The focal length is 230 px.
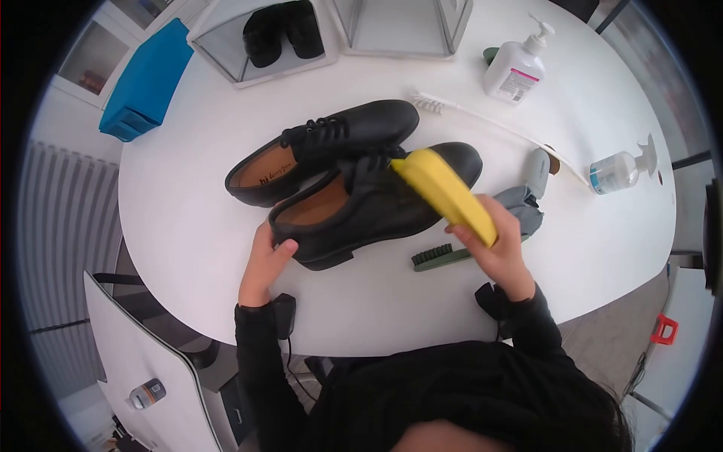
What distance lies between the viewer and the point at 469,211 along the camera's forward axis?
0.682ft

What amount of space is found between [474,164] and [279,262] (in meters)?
0.285

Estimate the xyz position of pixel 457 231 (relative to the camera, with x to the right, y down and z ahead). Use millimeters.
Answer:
(97, -7, 242)

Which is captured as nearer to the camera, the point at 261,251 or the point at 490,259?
the point at 490,259

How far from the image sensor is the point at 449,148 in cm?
28.9

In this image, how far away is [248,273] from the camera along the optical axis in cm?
27.5

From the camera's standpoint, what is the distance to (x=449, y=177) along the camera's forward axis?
0.198 meters

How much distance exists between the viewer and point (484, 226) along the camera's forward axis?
21.5 cm

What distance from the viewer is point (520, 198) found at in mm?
315

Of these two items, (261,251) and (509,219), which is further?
(261,251)

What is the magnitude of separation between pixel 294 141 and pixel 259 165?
0.350 ft

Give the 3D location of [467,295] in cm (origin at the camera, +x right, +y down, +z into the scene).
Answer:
(14.1, 8.4, 30.6)

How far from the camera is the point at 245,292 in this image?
0.276 meters

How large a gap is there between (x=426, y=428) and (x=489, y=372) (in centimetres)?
8.3

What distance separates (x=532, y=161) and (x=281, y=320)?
1.634 feet

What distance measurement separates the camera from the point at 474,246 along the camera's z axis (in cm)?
23.6

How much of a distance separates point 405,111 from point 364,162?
0.454 feet

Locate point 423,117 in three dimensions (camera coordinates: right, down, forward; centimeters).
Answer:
(8.6, -19.1, 32.5)

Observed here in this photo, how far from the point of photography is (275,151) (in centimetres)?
31.1

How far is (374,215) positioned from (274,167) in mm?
173
